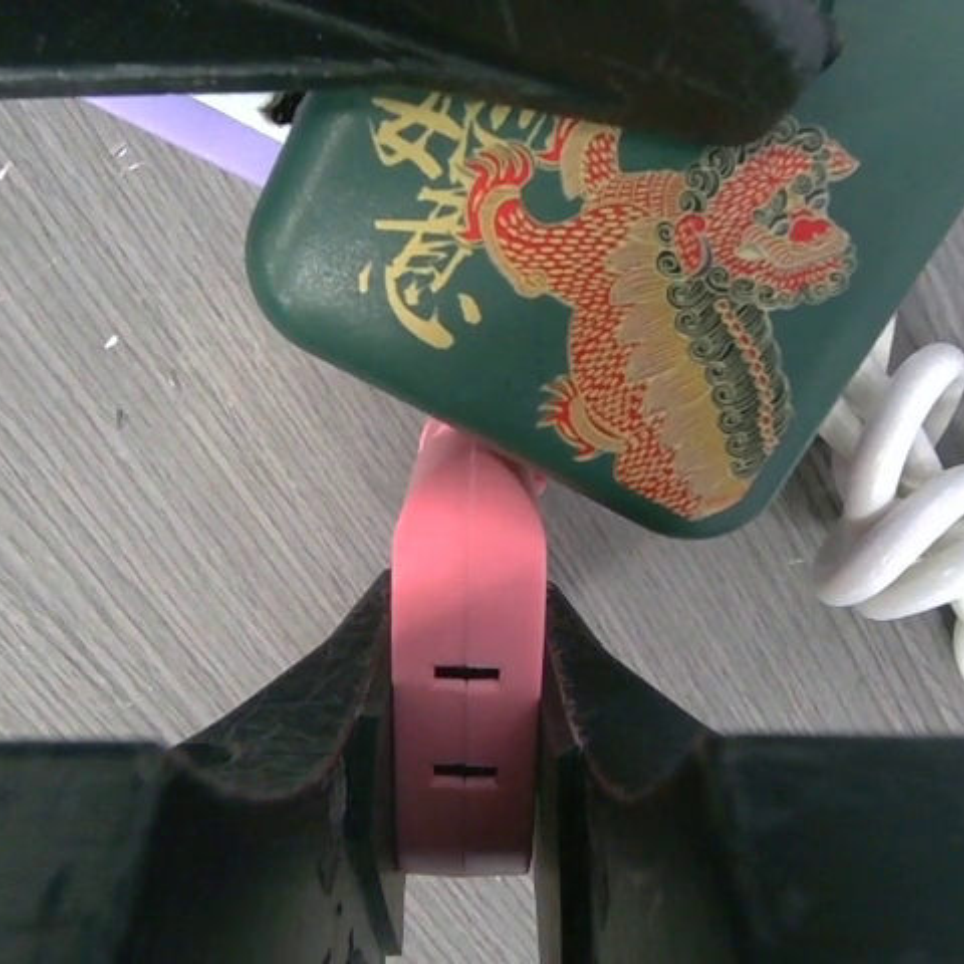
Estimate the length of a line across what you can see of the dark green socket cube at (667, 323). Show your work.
Real span ≈ 3.7 cm
Opposite edges: (634, 136), (705, 535)
Apparent span = √((705 − 634)² + (535 − 136)²) = 405 px
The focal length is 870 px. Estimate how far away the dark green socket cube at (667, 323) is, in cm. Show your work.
Distance = focal length × real span / apparent span = 870 × 3.7 / 405 = 7.9 cm
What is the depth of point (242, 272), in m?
0.16
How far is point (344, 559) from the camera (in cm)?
18.1
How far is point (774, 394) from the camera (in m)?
0.08
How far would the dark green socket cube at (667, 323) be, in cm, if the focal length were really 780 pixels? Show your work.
Distance = focal length × real span / apparent span = 780 × 3.7 / 405 = 7.1 cm
